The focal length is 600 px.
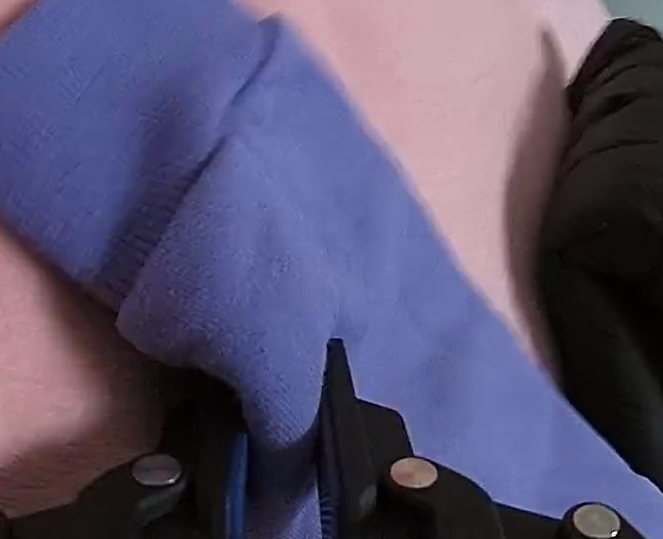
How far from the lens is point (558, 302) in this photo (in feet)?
0.973

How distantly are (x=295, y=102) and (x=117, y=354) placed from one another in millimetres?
79

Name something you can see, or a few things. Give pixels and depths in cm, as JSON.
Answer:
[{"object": "ribbed cuff", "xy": [83, 114], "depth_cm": 9.5}]

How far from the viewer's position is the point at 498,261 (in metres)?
0.254

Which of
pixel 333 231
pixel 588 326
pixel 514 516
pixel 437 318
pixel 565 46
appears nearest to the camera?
pixel 514 516

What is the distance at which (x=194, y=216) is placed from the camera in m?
0.097

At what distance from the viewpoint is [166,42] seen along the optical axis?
0.373ft

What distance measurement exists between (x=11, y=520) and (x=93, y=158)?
61 millimetres

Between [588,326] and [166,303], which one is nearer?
[166,303]

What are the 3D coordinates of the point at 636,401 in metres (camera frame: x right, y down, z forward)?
(0.168, 0.075, 0.291)

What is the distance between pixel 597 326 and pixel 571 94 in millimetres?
267

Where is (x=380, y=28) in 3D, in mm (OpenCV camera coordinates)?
(20, -89, 209)

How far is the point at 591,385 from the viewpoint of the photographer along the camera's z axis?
0.302 meters

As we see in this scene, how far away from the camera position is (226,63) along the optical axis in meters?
0.127

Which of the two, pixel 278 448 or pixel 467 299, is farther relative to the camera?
pixel 467 299

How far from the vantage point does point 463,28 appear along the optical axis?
0.294m

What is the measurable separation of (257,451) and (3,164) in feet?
0.205

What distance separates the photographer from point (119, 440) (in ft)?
0.308
